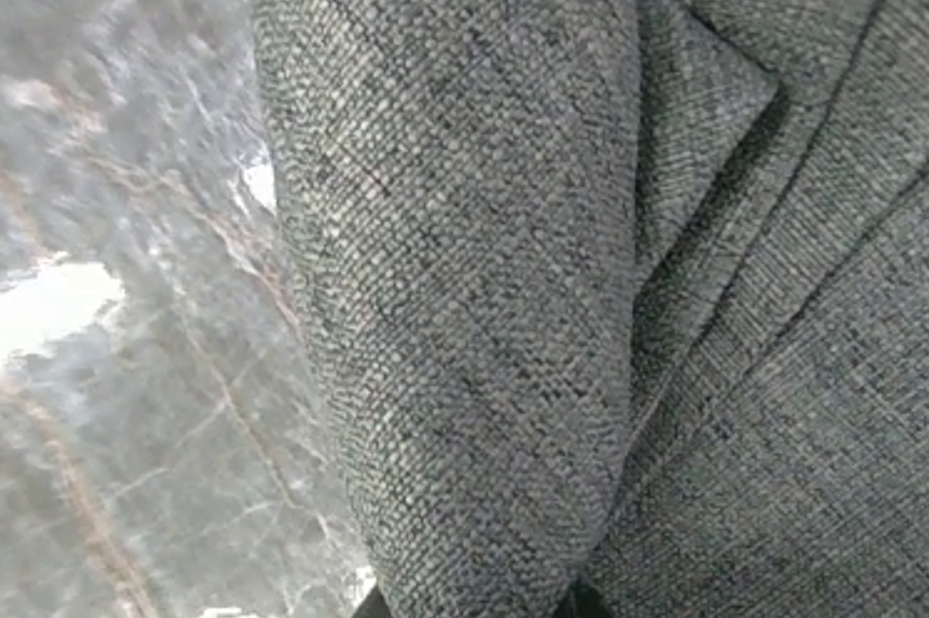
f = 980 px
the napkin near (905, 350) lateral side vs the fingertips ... right
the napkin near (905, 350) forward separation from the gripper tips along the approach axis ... 0.5 inches
